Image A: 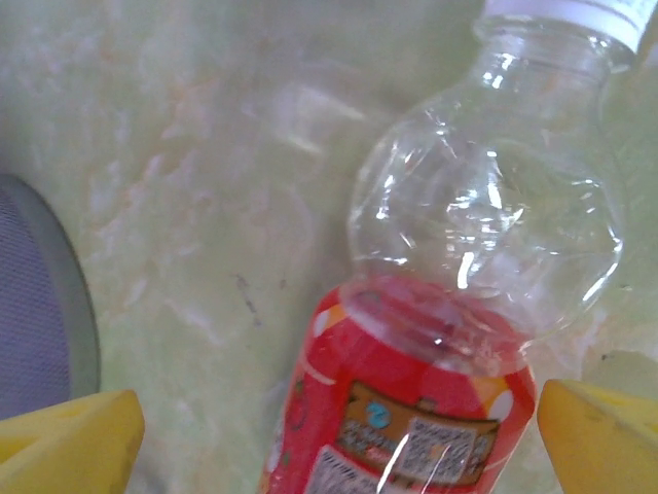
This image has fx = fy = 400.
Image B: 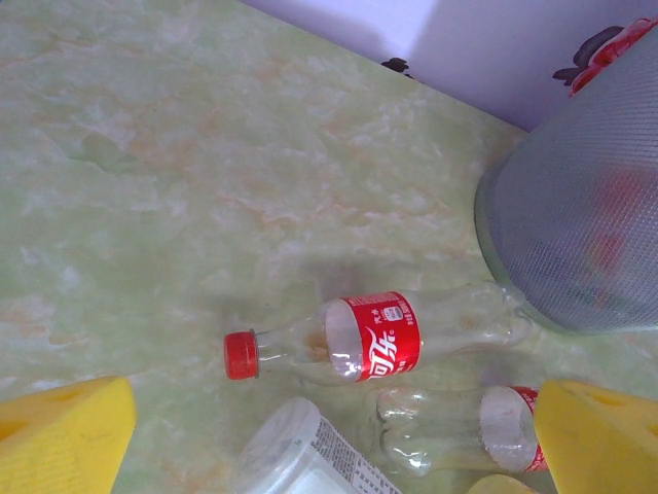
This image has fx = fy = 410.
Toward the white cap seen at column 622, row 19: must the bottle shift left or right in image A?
Right.
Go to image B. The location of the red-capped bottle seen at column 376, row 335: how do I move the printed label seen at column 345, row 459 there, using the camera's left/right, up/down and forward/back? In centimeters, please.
Right: 2.2 centimetres, then up: 6.8 centimetres, then forward: 3.0 centimetres.
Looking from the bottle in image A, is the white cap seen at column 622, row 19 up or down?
Up.
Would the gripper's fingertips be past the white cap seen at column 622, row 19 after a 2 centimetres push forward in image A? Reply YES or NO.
NO.
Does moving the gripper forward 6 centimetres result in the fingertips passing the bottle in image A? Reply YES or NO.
YES.
